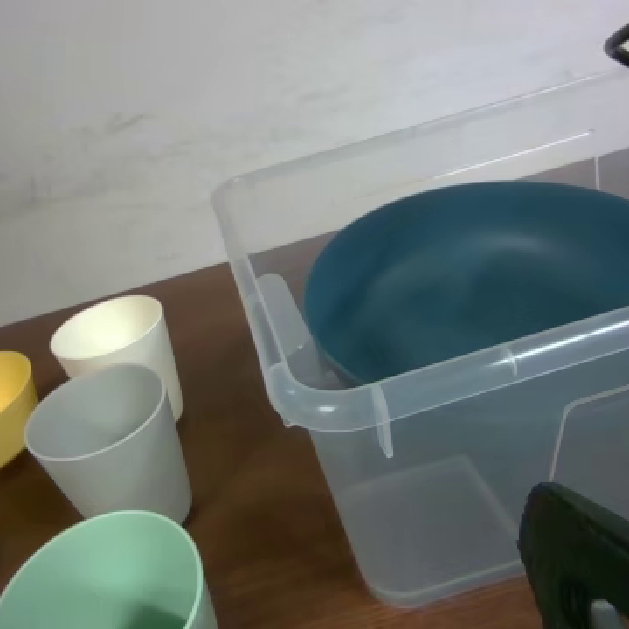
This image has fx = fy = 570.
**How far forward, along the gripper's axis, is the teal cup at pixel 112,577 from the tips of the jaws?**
About 9.1 centimeters.

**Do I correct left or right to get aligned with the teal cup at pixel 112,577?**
Left.

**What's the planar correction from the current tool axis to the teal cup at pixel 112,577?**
Left: 5.9 centimeters / down: 12.7 centimeters.

